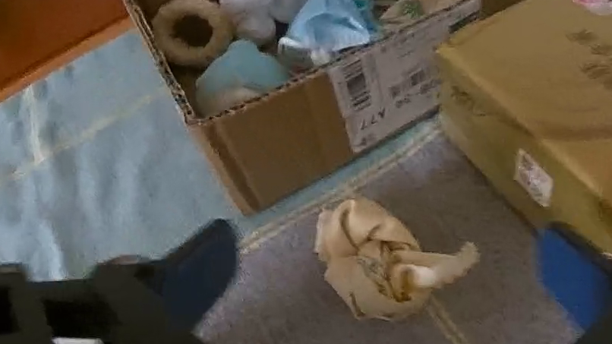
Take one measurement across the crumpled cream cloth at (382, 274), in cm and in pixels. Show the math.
Physical span ≈ 3.9 cm
Endpoints: (364, 318), (404, 225)
Apparent span = √((404 − 364)² + (318 − 225)²) = 101 px
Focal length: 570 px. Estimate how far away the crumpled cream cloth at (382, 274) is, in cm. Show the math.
Depth = focal length × physical span / apparent span = 570 × 3.9 / 101 = 22.0 cm
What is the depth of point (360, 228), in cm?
20.8
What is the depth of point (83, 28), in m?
0.489
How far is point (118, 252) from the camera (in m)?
0.244
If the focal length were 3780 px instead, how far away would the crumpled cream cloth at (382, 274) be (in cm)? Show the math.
Depth = focal length × physical span / apparent span = 3780 × 3.9 / 101 = 146.0 cm
